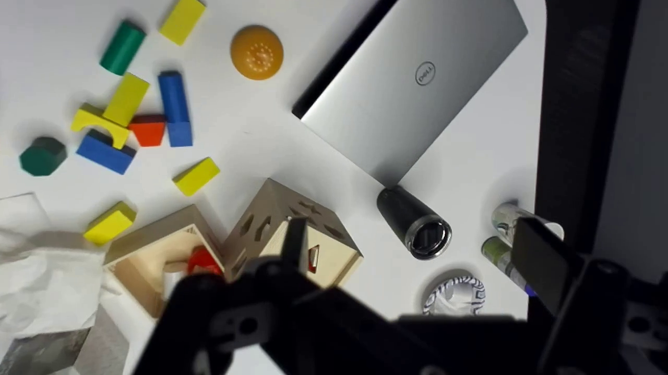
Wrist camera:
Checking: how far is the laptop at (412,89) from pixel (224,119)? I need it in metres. It comes to 0.287 m.
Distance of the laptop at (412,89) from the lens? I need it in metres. The laptop at (412,89) sits about 0.590 m away.
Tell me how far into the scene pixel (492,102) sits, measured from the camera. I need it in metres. Looks like 0.693 m.
